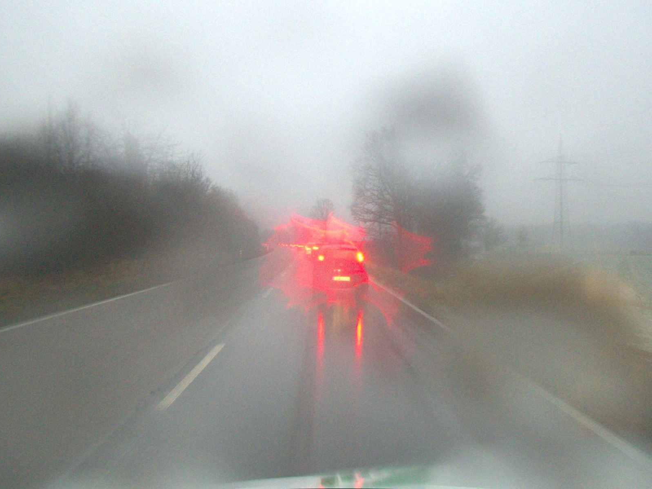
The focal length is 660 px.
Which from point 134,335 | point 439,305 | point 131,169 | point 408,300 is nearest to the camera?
point 134,335

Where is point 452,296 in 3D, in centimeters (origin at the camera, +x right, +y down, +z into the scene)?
(325, 126, 1674)

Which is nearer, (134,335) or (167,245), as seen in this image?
(134,335)

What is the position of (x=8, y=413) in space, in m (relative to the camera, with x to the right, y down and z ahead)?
(-2.85, 1.45, 5.98)

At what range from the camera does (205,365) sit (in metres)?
8.18

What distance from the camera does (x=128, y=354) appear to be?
906cm

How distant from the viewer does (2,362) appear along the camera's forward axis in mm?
8453

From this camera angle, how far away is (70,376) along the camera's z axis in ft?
25.0

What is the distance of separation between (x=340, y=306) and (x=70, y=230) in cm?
1369

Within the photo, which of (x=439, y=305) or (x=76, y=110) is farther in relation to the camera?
(x=76, y=110)

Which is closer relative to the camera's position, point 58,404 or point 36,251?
point 58,404

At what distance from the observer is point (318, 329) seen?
60.4 feet

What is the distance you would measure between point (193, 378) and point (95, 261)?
2326 cm

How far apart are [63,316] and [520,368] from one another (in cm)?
950

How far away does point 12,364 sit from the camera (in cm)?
822

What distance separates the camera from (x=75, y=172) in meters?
31.3

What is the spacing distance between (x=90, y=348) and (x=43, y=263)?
648 inches

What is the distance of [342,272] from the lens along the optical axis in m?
18.5

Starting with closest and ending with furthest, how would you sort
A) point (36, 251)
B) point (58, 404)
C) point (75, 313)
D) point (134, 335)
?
point (58, 404), point (134, 335), point (75, 313), point (36, 251)

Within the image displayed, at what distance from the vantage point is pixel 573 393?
274 inches

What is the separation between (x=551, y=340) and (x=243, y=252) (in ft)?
161

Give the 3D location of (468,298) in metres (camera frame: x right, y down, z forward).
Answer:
(3.38, 1.23, 15.62)

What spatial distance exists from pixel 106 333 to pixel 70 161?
22796 mm
